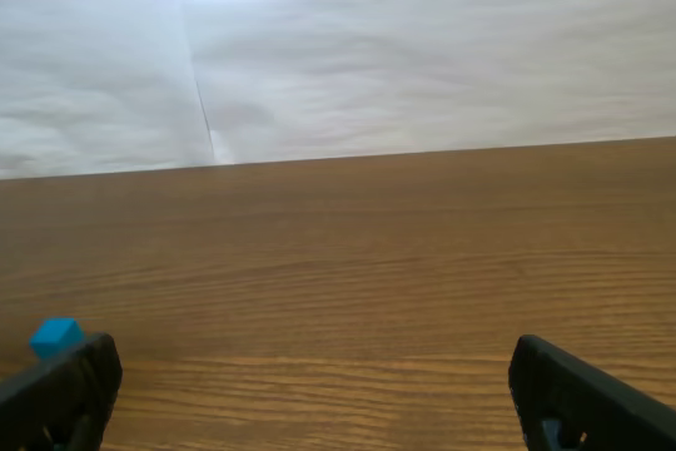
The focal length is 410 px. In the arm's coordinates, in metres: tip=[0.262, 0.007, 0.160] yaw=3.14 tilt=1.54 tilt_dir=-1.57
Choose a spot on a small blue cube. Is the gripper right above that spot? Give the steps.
Small blue cube: at (55, 337)
Where the gripper would land: below the picture
Gap right in the picture ≈ -0.228 m
Gap up in the picture ≈ 0.169 m
Picture right, in the arm's axes = (cos(yaw), sin(yaw)) = (cos(3.14), sin(3.14)) = (-1.000, 0.002)
Picture up, in the arm's axes = (-sin(yaw), cos(yaw)) = (-0.002, -1.000)
Move = gap right * picture right + gap up * picture up = -0.228 * (-1.000, 0.002) + 0.169 * (-0.002, -1.000) = (0.228, -0.169) m
New position = tip + move = (0.262, 0.007) + (0.228, -0.169) = (0.490, -0.162) m
Distance to move = sqrt(0.228^2 + (-0.169)^2) = 0.284 m
Lined up (within 0.02 m)? 0.284 >= 0.02, so no
